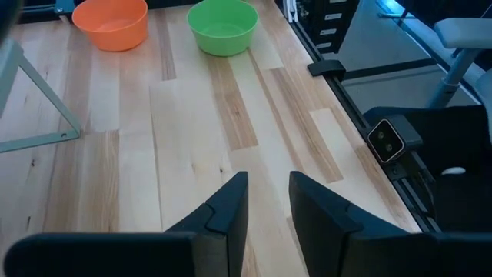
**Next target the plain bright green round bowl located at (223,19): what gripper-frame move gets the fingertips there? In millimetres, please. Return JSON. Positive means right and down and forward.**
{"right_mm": -57, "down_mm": -111, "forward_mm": 417}

